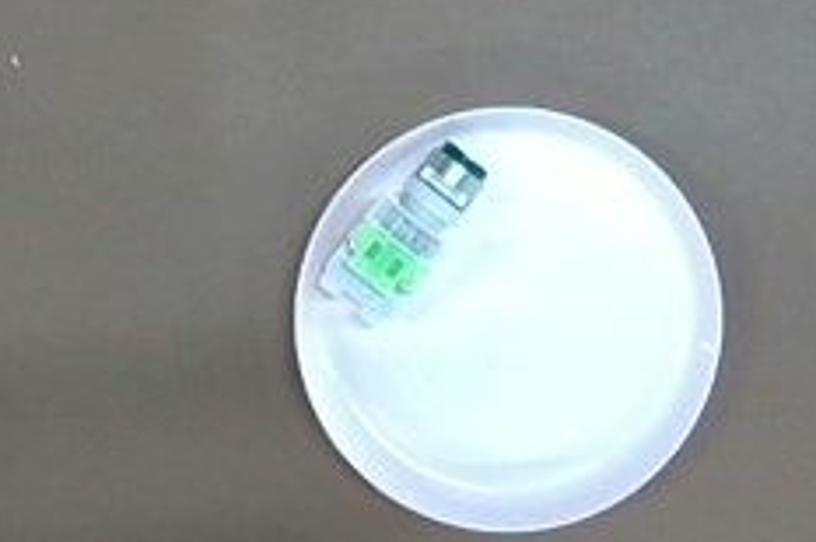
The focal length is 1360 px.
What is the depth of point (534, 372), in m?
0.601
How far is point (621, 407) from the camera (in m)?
0.602
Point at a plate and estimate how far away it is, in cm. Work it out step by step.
Position in the image: (541, 375)
Endpoints: (295, 319), (719, 319)
Span in the image = 719 - 295 = 424 px
Physical span ~ 18.5 cm
Depth = focal length * physical span / span in the image = 1360 * 18.5 / 424 = 59.3 cm
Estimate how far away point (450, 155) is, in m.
0.571
